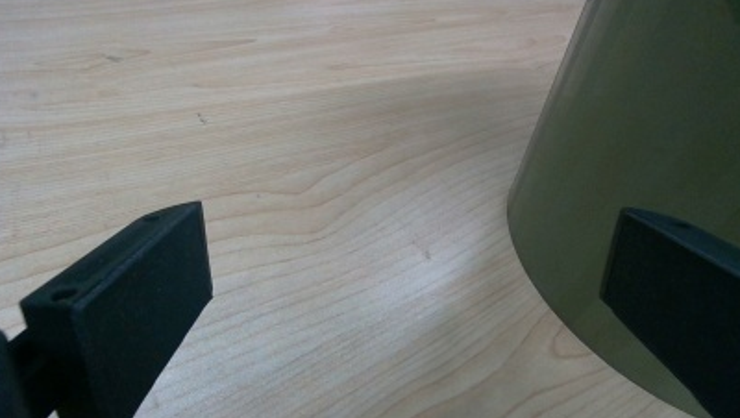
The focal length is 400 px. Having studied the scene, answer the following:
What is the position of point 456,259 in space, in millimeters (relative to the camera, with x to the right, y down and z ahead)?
(38, 23, 179)

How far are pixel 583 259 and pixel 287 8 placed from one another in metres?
0.318

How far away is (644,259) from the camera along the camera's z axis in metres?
0.078

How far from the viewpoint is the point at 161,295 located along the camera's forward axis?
0.071 m

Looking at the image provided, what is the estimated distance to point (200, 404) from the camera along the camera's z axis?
4.90 inches

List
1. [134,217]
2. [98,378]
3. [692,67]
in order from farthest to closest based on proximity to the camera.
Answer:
[134,217], [692,67], [98,378]

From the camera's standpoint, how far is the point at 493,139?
0.819 ft

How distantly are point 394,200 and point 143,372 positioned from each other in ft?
0.477

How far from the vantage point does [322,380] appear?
0.135 metres

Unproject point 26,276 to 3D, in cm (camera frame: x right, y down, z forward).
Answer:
(-12.5, 2.5, 14.5)

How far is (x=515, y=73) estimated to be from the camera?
1.049 feet

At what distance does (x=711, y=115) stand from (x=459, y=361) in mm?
107

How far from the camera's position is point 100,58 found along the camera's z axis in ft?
0.824

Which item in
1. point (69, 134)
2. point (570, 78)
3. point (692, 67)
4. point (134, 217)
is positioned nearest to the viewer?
point (692, 67)

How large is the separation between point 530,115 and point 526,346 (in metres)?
0.177

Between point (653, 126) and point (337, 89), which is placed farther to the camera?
point (337, 89)

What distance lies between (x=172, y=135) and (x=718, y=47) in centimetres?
22.0

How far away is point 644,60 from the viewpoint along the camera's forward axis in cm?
11.5

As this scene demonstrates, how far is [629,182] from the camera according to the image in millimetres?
113

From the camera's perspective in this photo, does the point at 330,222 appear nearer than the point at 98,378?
No

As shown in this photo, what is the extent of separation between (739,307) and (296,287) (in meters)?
0.130

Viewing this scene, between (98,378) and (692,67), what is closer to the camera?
(98,378)

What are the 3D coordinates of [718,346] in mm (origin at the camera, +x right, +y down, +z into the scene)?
(56, 22, 64)
